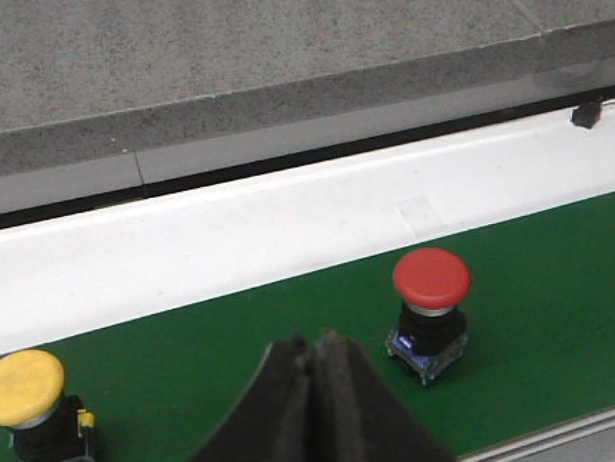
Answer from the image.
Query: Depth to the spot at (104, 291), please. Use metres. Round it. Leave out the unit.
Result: 0.53
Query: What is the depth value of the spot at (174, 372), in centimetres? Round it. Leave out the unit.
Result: 39
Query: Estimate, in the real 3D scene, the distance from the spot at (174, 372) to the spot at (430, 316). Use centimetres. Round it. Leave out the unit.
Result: 15
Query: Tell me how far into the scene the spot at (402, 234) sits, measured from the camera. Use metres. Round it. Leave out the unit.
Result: 0.56
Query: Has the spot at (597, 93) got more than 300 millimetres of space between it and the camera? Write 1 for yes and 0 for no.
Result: 1
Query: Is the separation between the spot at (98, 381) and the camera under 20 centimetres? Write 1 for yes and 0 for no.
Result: 0
